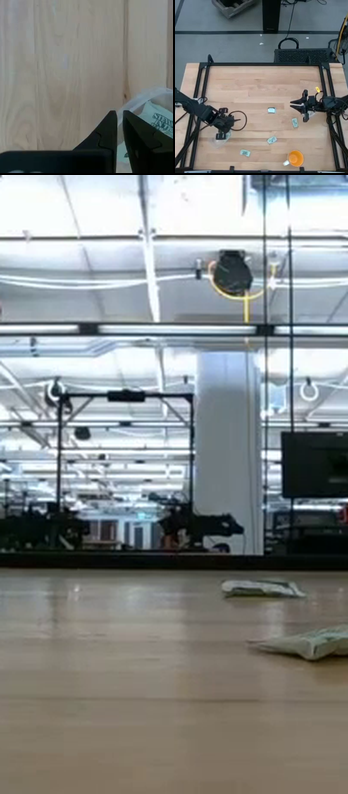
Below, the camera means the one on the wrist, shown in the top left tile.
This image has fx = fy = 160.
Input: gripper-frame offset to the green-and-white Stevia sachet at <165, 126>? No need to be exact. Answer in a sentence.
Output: Seen from the gripper's frame, the fingertips reach the green-and-white Stevia sachet at <165, 126> by moving 2 inches right, 1 inch down and 2 inches forward.
